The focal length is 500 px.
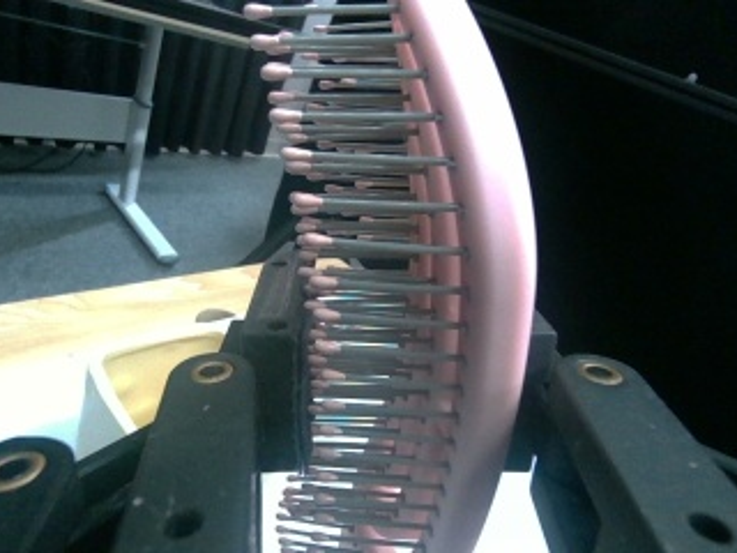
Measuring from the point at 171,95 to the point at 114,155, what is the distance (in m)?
0.352

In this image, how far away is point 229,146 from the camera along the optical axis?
2.445m

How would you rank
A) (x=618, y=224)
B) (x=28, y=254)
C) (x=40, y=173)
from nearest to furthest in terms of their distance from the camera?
(x=618, y=224)
(x=28, y=254)
(x=40, y=173)

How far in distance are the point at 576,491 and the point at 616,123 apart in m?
1.153

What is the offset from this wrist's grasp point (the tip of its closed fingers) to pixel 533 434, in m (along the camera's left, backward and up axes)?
(-0.026, 0.032, -0.018)

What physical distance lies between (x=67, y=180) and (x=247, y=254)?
70.9 centimetres

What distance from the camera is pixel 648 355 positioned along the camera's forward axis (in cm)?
109.9

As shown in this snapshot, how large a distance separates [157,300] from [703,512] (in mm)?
489

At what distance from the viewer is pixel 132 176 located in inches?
65.55

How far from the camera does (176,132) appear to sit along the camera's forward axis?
2.193 meters

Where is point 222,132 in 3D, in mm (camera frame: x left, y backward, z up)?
(708, -2362, 694)

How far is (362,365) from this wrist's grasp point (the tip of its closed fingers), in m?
0.030

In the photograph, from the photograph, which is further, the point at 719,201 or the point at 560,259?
the point at 560,259

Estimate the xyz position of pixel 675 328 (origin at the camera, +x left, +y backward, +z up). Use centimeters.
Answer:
(-62.0, -106.0, -10.5)

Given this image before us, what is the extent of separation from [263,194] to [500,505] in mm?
2052

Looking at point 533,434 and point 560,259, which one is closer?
point 533,434

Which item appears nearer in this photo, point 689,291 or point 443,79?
point 443,79

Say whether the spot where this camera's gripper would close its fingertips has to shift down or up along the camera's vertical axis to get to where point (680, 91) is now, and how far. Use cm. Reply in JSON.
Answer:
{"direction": "up", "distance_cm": 35.6}

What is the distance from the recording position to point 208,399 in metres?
0.066

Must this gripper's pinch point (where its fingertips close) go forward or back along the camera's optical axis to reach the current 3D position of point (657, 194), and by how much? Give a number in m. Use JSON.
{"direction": "forward", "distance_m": 0.927}

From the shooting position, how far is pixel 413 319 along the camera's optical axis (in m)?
0.081

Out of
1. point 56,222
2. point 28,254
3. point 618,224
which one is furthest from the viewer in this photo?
point 56,222

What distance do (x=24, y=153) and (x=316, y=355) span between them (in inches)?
85.67

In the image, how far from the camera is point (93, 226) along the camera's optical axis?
1.565m

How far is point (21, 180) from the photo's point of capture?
1624 millimetres

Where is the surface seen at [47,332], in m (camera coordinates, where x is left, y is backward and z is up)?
(0.264, -0.390, -0.046)

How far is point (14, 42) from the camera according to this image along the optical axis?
4.788ft
